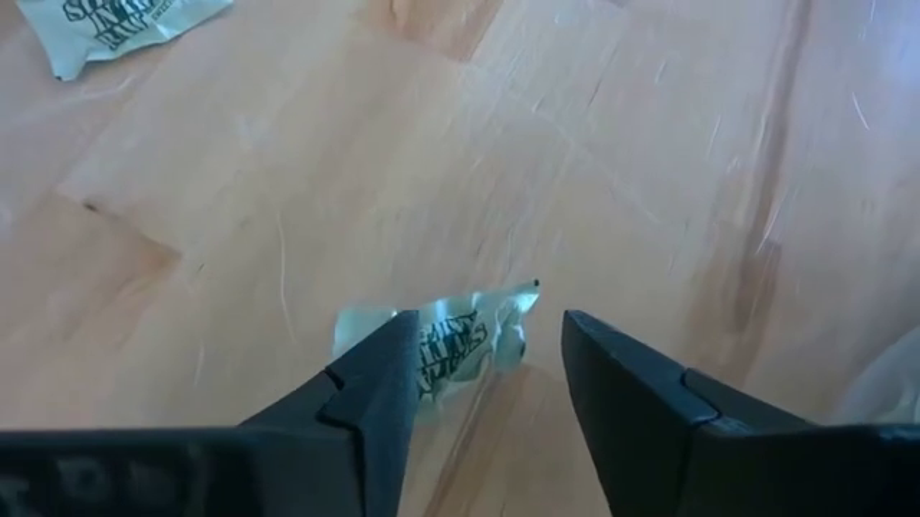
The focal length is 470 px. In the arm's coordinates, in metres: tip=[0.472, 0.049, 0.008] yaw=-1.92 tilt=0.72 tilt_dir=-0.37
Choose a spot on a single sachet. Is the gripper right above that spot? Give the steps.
Single sachet: pixel (460, 333)
Going straight down, the gripper lands at: (497, 345)
Error right in the image ≈ -0.009 m
Error up in the image ≈ 0.002 m
Image right, in the arm's axes = (cos(yaw), sin(yaw)) = (cos(-1.92), sin(-1.92)) = (-0.342, -0.940)
Image up, in the arm's axes = (-sin(yaw), cos(yaw)) = (0.940, -0.342)
Move = error right * image right + error up * image up = -0.009 * (-0.342, -0.940) + 0.002 * (0.940, -0.342) = (0.005, 0.008) m
New position = tip + move = (0.472, 0.049) + (0.005, 0.008) = (0.477, 0.057) m
Length of the move = sqrt(0.005^2 + 0.008^2) = 0.009 m
Lined up (within 0.02 m)? 0.009 < 0.02, so yes
